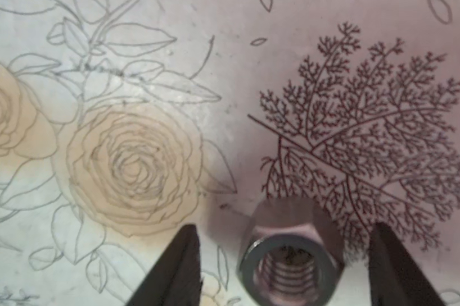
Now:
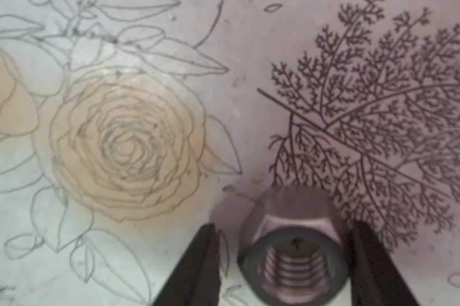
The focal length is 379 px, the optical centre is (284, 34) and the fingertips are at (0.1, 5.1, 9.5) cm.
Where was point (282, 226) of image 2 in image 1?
[272, 234]
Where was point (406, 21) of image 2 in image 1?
[381, 50]
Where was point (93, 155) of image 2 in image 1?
[104, 176]
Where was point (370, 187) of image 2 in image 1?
[357, 206]
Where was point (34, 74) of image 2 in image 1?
[52, 105]
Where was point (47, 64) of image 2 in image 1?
[64, 95]
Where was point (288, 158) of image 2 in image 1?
[279, 178]
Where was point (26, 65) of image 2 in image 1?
[46, 96]
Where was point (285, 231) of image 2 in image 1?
[275, 239]
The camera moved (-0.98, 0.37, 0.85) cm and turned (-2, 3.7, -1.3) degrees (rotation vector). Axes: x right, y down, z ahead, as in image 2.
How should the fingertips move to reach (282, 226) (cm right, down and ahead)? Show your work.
Same point in image 1: (272, 234)
Lens distortion: small
With the camera's turn undone = (272, 234) rotated by (2, -3.7, 1.3) degrees = (244, 218)
Disparity in x = 244 - 282 = -38 px
Pixels from centre = 244 - 284 = -40 px
Depth = (focal length * move right - pixels from centre * move ahead) / disparity = (379 * (-0.98) - (-40) * 0.85) / (-38) = (-371.42 - (-34)) / (-38) = -337.42 / (-38) = 8.9 cm
Right of the camera: about -0.1 cm
Down from the camera: about 4.2 cm
Offset = (right, down, depth) - fingertips = (-0.1, 4.2, 8.9) - (0.1, 5.1, 9.5) = (-0.2, -0.9, -0.6) cm
Would closing now pinch that exact spot? maybe
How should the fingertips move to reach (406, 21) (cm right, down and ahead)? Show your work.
Same point in image 1: (381, 50)
Lens distortion: small
With the camera's turn undone = (381, 50) rotated by (2, -3.7, 1.3) degrees = (355, 39)
Disparity in x = 355 - 406 = -51 px
Pixels from centre = 355 - 284 = 71 px
Depth = (focal length * move right - pixels from centre * move ahead) / disparity = (379 * (-0.98) - 71 * 0.85) / (-51) = (-371.42 - 60.35) / (-51) = -431.77 / (-51) = 8.5 cm
Right of the camera = (x - centre x) * depth / focal length = (406 - 284) * 8.5 / 379 = 2.7 cm
Down from the camera = (y - centre y) * depth / focal length = (21 - 34) * 8.5 / 379 = -0.3 cm
Offset = (right, down, depth) - fingertips = (2.7, -0.3, 8.5) - (0.1, 5.1, 9.5) = (2.6, -5.4, -1.0) cm
Would closing now pinch that exact spot? no
